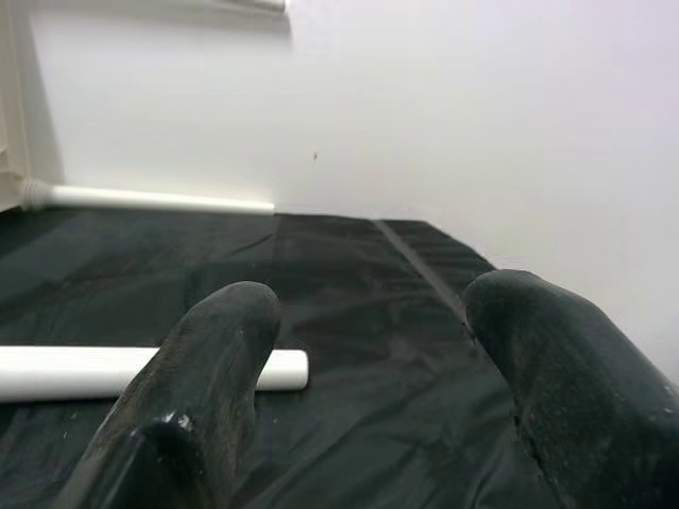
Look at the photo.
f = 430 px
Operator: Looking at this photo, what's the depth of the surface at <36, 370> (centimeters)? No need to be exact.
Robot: 26
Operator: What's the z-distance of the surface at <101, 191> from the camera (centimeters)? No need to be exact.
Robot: 72
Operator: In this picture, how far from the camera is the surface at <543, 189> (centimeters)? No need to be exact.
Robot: 84
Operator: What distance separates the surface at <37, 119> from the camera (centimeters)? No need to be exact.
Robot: 69
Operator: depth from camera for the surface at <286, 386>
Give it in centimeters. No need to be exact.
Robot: 28
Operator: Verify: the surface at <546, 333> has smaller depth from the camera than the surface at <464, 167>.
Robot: yep
